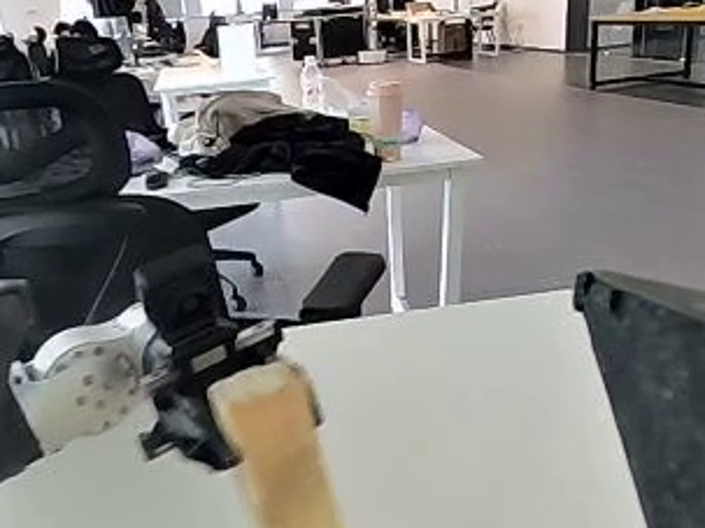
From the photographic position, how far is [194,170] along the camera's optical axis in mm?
1510

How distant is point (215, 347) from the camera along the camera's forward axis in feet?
1.187

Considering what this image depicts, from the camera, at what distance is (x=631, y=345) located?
0.286 feet

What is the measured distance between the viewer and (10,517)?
588 millimetres

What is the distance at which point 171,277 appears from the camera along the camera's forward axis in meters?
0.366

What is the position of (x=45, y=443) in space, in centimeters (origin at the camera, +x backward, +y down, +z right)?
(-40.2, 10.2, -17.5)

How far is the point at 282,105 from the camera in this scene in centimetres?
154.2

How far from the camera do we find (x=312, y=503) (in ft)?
1.024

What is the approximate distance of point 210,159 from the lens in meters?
1.473

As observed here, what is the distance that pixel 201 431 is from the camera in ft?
1.102

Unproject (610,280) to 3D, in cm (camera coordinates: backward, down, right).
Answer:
(-9.4, 0.2, 3.4)
